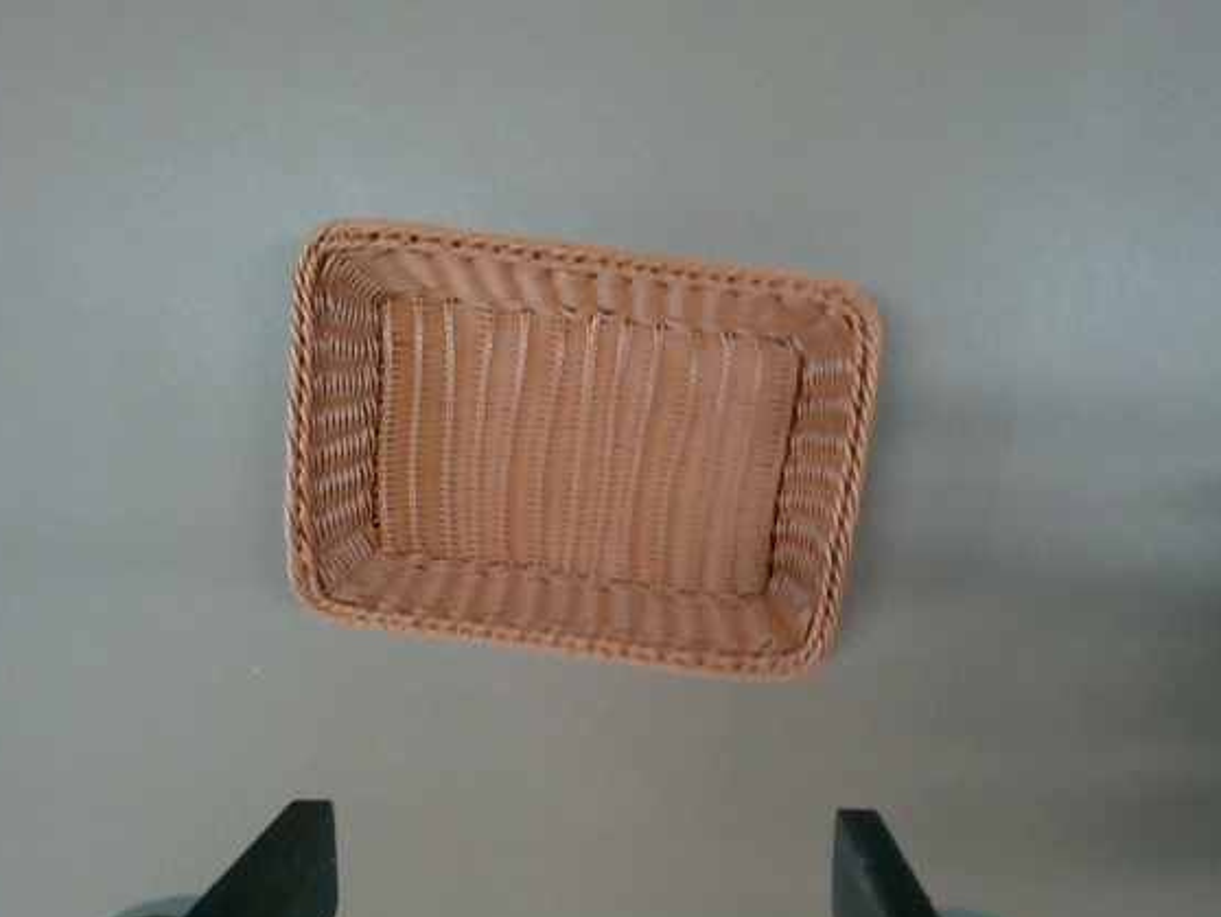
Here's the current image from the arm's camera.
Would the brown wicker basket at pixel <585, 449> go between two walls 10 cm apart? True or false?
false

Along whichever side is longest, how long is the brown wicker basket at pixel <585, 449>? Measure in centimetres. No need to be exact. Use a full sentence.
The longest side of the brown wicker basket at pixel <585, 449> is approximately 35 cm.

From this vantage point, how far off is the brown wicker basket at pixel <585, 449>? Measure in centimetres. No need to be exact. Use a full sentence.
The depth of the brown wicker basket at pixel <585, 449> is 57 cm.

